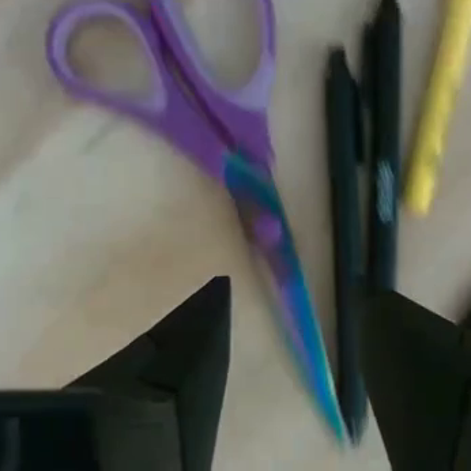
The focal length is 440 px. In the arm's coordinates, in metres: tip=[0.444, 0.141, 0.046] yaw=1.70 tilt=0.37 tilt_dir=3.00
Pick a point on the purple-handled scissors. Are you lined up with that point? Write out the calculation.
Purple-handled scissors: at (213, 123)
Spot straight below the gripper: (274, 276)
Error right in the image ≈ -0.021 m
Error up in the image ≈ 0.053 m
Image right, in the arm's axes = (cos(yaw), sin(yaw)) = (cos(1.70), sin(1.70)) = (-0.129, 0.992)
Image up, in the arm's axes = (-sin(yaw), cos(yaw)) = (-0.992, -0.129)
Move = error right × image right + error up × image up = -0.021 × (-0.129, 0.992) + 0.053 × (-0.992, -0.129) = (-0.050, -0.028) m
Goal = tip + move = (0.444, 0.141) + (-0.050, -0.028) = (0.394, 0.113) m
Length of the move = √((-0.050)² + (-0.028)²) = 0.057 m
Lined up (within 0.02 m)? 0.057 ≥ 0.02, so no
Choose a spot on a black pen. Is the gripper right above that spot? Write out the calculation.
Black pen: at (343, 94)
Spot straight below the gripper: (274, 276)
Error right in the image ≈ 0.024 m
Error up in the image ≈ 0.065 m
Image right, in the arm's axes = (cos(yaw), sin(yaw)) = (cos(1.70), sin(1.70)) = (-0.129, 0.992)
Image up, in the arm's axes = (-sin(yaw), cos(yaw)) = (-0.992, -0.129)
Move = error right × image right + error up × image up = 0.024 × (-0.129, 0.992) + 0.065 × (-0.992, -0.129) = (-0.068, 0.015) m
Goal = tip + move = (0.444, 0.141) + (-0.068, 0.015) = (0.376, 0.156) m
Length of the move = √((-0.068)² + 0.015²) = 0.070 m
Lined up (within 0.02 m)? 0.070 ≥ 0.02, so no
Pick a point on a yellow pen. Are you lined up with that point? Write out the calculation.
Yellow pen: at (443, 87)
Spot straight below the gripper: (274, 276)
Error right in the image ≈ 0.060 m
Error up in the image ≈ 0.069 m
Image right, in the arm's axes = (cos(yaw), sin(yaw)) = (cos(1.70), sin(1.70)) = (-0.129, 0.992)
Image up, in the arm's axes = (-sin(yaw), cos(yaw)) = (-0.992, -0.129)
Move = error right × image right + error up × image up = 0.060 × (-0.129, 0.992) + 0.069 × (-0.992, -0.129) = (-0.076, 0.051) m
Goal = tip + move = (0.444, 0.141) + (-0.076, 0.051) = (0.368, 0.192) m
Length of the move = √((-0.076)² + 0.051²) = 0.092 m
Lined up (within 0.02 m)? 0.092 ≥ 0.02, so no
